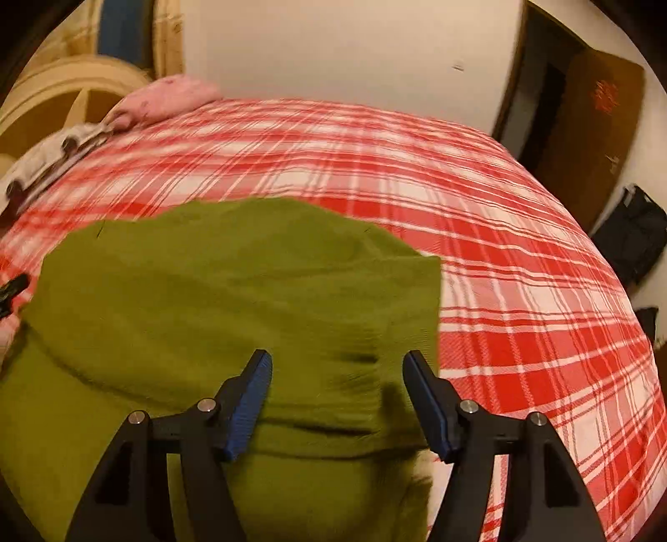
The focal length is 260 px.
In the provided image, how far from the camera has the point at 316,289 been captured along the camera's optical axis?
186 millimetres

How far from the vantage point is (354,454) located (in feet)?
0.376

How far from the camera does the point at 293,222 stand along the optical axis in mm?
225

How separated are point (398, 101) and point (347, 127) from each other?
4.480 ft

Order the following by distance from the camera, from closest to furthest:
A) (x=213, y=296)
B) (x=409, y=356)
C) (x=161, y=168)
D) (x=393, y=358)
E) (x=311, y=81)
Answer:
1. (x=409, y=356)
2. (x=393, y=358)
3. (x=213, y=296)
4. (x=161, y=168)
5. (x=311, y=81)

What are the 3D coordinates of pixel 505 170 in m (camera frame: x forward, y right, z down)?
(0.534, 0.467, -0.323)

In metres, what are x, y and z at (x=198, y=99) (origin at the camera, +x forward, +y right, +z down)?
(0.815, -0.626, -0.868)

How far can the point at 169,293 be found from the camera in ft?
0.564

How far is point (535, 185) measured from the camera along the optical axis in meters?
0.525

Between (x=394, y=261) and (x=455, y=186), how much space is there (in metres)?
0.278

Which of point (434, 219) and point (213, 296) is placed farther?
point (434, 219)

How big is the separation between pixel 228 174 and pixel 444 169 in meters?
0.393

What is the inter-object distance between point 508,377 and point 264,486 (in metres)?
0.188

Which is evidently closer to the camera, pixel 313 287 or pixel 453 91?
pixel 313 287

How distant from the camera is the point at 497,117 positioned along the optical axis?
145.4cm

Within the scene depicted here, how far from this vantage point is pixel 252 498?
9.5 cm

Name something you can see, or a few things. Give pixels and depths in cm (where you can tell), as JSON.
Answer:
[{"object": "dark doorway", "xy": [584, 125]}, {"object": "black bag", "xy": [634, 238]}, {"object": "green garment", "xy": [234, 300], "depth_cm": 17.3}]

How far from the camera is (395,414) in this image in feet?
0.409
